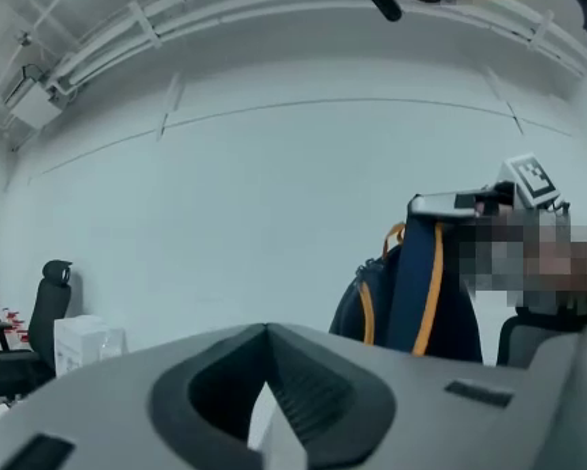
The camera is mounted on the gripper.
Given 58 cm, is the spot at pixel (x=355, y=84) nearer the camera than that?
Nope

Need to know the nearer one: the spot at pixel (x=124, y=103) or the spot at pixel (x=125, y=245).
spot at pixel (x=125, y=245)

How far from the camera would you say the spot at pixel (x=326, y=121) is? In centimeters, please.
101.9

